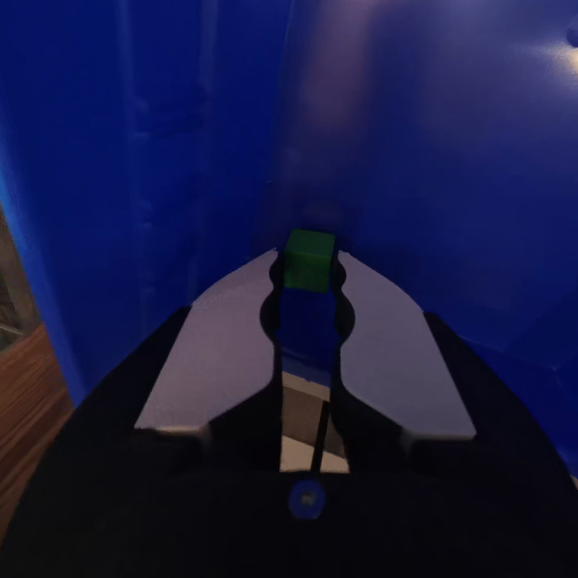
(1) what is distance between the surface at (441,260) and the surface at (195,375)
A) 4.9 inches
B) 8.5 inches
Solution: A)
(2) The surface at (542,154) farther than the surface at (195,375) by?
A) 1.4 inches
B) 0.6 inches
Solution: A)
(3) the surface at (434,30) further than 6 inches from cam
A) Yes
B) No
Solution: B)
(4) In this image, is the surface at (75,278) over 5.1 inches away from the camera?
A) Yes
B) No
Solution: B)
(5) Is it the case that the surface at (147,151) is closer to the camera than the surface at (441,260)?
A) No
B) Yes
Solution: B)
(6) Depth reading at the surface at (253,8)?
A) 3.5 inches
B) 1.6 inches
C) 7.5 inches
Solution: A)
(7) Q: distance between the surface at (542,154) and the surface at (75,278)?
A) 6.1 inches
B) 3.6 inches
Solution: A)
